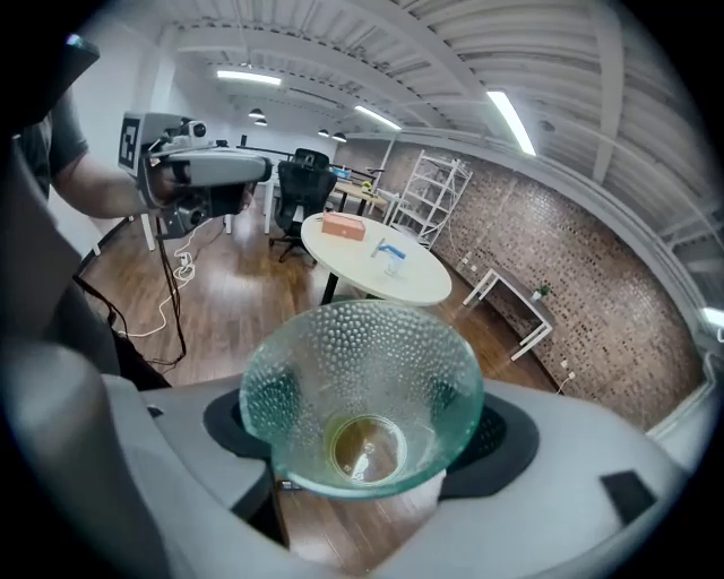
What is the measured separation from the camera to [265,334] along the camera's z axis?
1.150m

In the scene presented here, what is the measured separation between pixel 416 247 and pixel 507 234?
8.240ft

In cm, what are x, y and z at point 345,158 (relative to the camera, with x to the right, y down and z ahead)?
(-67.9, -524.9, 613.7)

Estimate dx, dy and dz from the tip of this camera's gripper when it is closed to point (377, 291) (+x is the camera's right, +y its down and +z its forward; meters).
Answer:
(0.068, -0.029, 0.577)

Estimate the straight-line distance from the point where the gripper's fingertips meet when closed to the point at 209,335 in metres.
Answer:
1.428

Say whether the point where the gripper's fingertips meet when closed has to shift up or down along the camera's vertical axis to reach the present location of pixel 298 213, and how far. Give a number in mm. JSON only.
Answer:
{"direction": "up", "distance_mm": 728}

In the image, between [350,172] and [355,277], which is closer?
[355,277]

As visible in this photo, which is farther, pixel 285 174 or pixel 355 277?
pixel 285 174

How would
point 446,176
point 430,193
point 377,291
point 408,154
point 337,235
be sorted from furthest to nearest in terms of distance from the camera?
1. point 408,154
2. point 430,193
3. point 446,176
4. point 337,235
5. point 377,291

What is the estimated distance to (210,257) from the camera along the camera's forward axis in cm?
150.3

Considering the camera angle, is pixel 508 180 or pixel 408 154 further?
pixel 408 154

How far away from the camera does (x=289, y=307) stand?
140.2 centimetres

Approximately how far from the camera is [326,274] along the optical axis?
6.170ft

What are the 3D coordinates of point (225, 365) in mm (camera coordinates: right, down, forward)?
(-888, 526, 879)

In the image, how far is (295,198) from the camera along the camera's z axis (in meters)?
1.389

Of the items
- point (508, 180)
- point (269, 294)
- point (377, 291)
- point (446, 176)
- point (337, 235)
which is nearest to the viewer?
point (377, 291)

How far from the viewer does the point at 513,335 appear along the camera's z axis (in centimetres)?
229.2

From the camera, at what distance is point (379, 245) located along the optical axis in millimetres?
1011

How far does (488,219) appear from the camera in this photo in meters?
2.678

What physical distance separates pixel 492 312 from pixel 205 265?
421.2cm

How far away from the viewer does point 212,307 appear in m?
1.128

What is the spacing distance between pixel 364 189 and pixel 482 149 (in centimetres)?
255.5

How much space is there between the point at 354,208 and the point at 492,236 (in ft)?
11.144

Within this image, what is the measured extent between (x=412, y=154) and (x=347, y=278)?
5055 millimetres

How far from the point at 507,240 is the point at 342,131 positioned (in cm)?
648.3

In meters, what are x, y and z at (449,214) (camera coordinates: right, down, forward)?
(1.875, -1.520, 3.274)

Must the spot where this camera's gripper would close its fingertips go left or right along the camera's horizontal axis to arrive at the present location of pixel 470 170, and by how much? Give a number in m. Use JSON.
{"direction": "right", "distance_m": 2.236}
